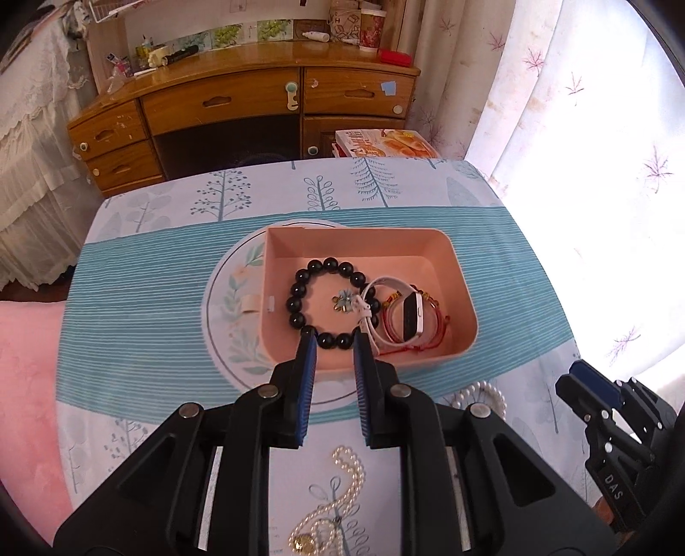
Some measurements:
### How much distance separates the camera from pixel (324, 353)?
Close to 22.2 centimeters.

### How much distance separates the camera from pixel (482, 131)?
Close to 48.8 centimeters.

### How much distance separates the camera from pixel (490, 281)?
Close to 28.0 centimeters.

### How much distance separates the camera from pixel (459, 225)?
Close to 32.6 centimeters.

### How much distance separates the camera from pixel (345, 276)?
Close to 26.0 centimeters.

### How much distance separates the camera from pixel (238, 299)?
Close to 24.6 centimeters.

